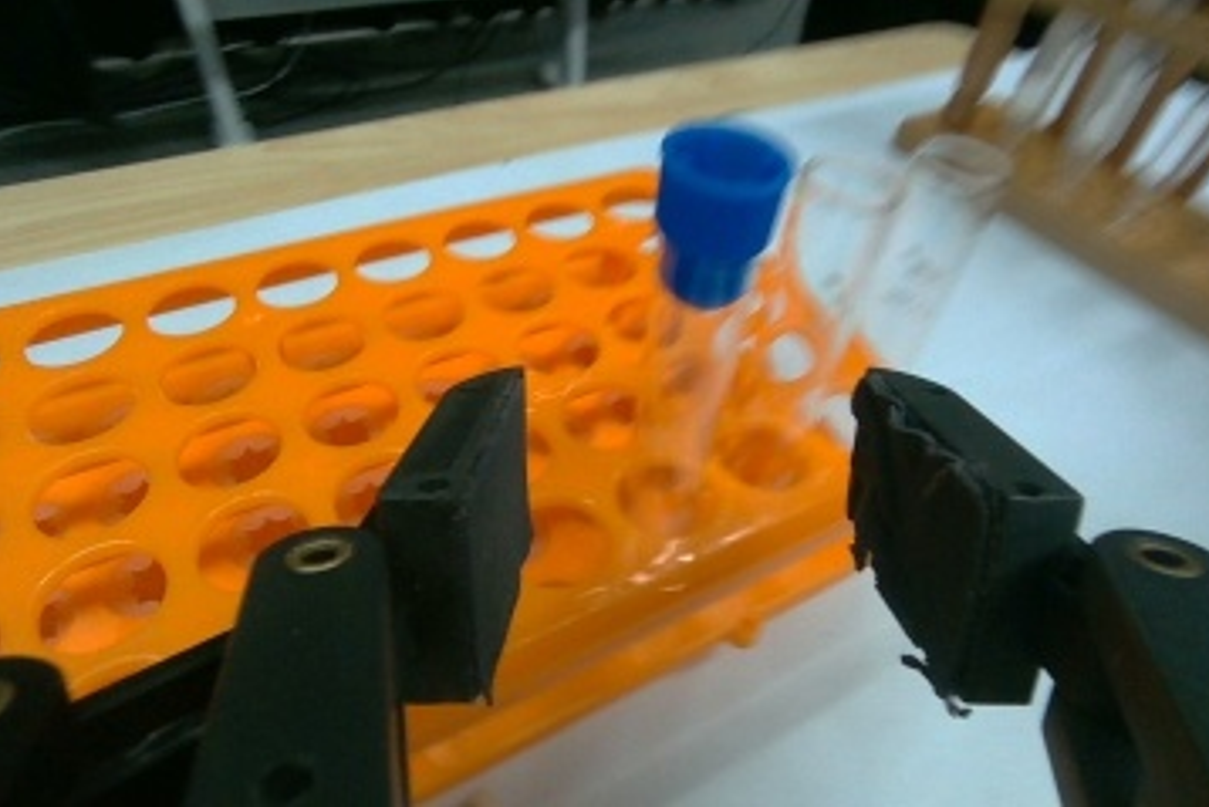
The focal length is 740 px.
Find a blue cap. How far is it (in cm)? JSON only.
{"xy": [727, 173], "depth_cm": 8.8}
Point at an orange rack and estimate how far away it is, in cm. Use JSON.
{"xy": [163, 417], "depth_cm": 13.9}
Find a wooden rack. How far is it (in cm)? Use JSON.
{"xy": [1200, 261], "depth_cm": 26.9}
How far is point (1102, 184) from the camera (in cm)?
30.5
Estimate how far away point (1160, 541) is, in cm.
6.8
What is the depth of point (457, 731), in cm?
12.2
